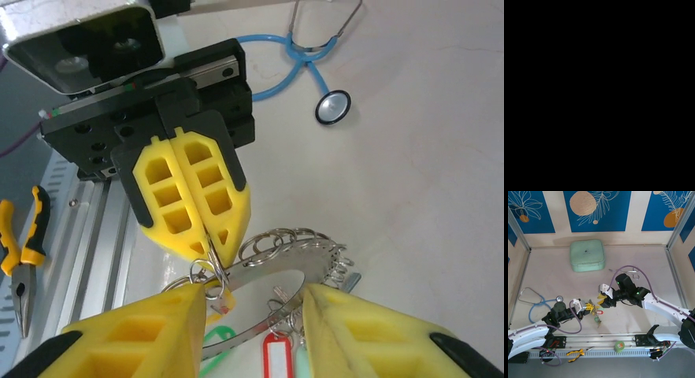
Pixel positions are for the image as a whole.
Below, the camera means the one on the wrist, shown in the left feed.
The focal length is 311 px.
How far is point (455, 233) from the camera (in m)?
0.28
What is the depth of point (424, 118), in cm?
36.4
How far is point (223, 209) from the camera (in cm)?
14.1
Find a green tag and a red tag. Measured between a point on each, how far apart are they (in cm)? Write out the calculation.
Green tag: at (217, 335), depth ≈ 25.2 cm
Red tag: at (278, 359), depth ≈ 24.0 cm
Offset in the image plane ≈ 5.0 cm
Depth offset = 25.2 - 24.0 = 1.2 cm
Distance = sqrt(offset in the image plane^2 + depth offset^2) = sqrt(5.0^2 + 1.2^2) = 5.1 cm
